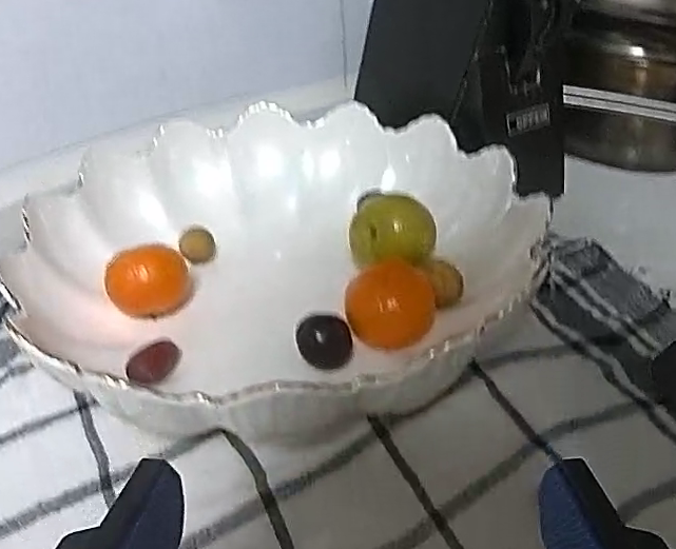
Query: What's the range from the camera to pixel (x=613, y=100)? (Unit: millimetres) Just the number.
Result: 454
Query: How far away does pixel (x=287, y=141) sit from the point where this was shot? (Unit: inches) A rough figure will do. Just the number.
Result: 17
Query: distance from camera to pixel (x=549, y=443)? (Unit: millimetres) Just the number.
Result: 272
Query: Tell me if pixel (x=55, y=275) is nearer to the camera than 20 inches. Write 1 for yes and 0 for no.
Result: 1
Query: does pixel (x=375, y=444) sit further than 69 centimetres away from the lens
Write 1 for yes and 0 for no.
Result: 0
